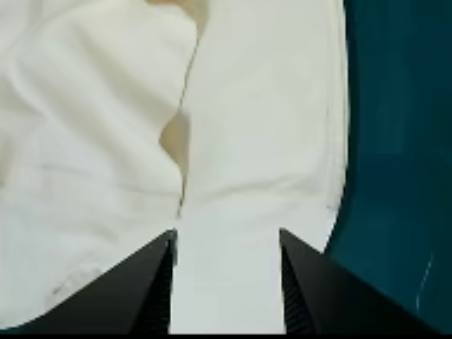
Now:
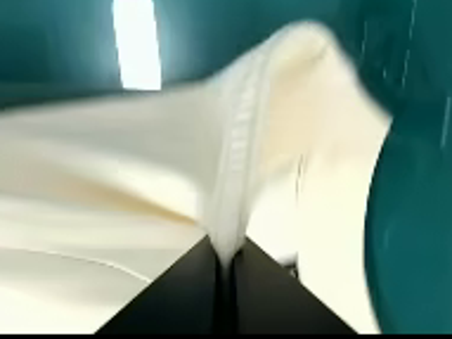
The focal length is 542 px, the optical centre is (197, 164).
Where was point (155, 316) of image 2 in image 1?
on the gripper
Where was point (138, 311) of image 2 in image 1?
on the gripper
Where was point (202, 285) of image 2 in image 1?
on the gripper
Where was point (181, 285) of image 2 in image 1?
on the gripper
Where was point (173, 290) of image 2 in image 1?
on the gripper
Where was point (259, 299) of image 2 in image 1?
on the gripper
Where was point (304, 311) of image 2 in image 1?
on the gripper
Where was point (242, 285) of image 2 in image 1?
on the gripper
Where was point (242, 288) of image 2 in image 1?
on the gripper
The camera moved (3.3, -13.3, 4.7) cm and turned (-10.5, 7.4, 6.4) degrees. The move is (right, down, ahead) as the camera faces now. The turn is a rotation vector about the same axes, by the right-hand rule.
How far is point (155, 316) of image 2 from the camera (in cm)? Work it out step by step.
Match in image 1: it moves with the camera, so can't triangulate
Depth: about 11.1 cm
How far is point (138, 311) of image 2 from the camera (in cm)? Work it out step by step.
Match in image 1: it moves with the camera, so can't triangulate
Depth: about 11.4 cm
